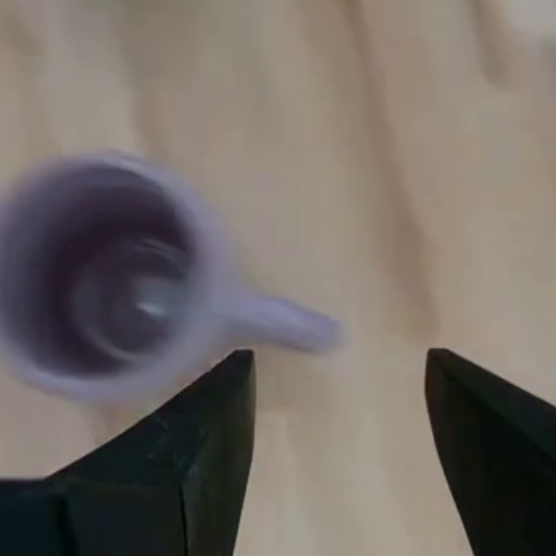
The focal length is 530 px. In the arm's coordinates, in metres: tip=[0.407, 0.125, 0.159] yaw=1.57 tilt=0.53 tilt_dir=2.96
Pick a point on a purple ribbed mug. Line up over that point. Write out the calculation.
Purple ribbed mug: pixel (94, 276)
Going straight down, the gripper lands at: (283, 366)
Error right in the image ≈ -0.093 m
Error up in the image ≈ 0.042 m
Image right, in the arm's axes = (cos(yaw), sin(yaw)) = (cos(1.57), sin(1.57)) = (0.001, 1.000)
Image up, in the arm's axes = (-sin(yaw), cos(yaw)) = (-1.000, 0.001)
Move = error right * image right + error up * image up = -0.093 * (0.001, 1.000) + 0.042 * (-1.000, 0.001) = (-0.042, -0.093) m
New position = tip + move = (0.407, 0.125) + (-0.042, -0.093) = (0.365, 0.032) m
Length of the move = sqrt((-0.042)^2 + (-0.093)^2) = 0.102 m
Already lined up (within 0.02 m)? 0.102 >= 0.02, so no
